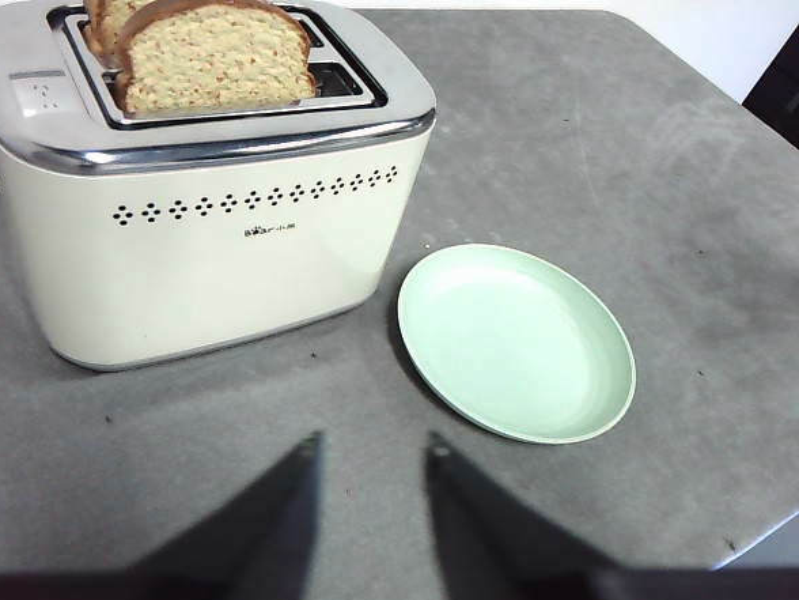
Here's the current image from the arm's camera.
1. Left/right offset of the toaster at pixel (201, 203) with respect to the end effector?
89 mm to the left
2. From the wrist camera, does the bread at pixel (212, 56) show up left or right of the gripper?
left
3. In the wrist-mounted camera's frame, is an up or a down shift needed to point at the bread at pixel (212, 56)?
up
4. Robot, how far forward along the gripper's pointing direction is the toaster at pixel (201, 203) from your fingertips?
208 mm
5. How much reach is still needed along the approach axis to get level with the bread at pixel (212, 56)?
235 mm
